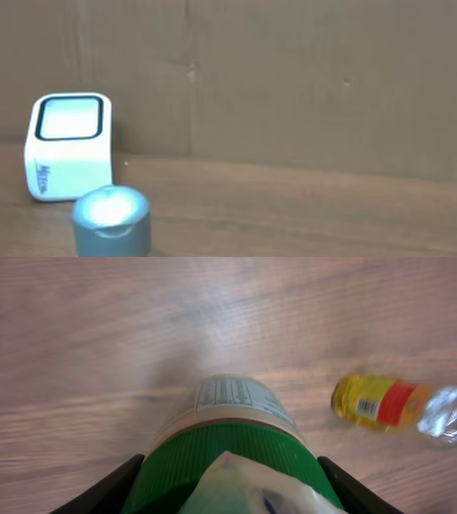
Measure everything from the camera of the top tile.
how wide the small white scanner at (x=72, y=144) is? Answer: ~8.8 cm.
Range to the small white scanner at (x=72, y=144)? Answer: ~51.7 cm.
